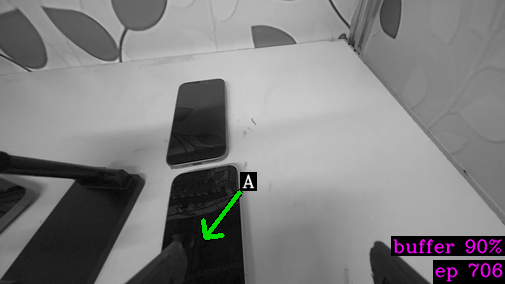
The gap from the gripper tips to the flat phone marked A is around 111mm.
